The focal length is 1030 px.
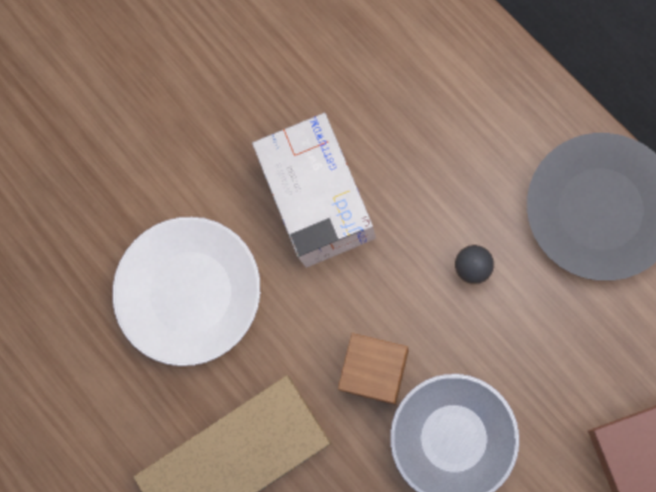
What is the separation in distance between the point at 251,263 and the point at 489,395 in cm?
27.4

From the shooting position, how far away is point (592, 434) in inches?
38.79

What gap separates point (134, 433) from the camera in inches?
41.59

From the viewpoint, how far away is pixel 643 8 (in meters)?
1.307

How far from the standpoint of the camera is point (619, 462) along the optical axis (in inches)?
37.80

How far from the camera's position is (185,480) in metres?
1.020

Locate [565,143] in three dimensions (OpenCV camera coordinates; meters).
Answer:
(0.243, -0.105, 1.044)

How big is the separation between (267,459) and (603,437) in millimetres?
324

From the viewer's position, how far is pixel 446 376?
99.7 cm

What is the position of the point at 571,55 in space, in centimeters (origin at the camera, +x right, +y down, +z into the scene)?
(39.0, -30.4, 162.7)

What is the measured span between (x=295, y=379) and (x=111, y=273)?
22.6 cm

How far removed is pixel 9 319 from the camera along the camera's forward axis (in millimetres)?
1091

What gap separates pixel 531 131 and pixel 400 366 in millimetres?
288

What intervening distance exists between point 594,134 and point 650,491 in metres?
0.355

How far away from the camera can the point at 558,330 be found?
1031 mm

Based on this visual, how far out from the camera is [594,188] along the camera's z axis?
1.049m

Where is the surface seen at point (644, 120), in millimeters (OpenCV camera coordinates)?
(489, -195, 1571)
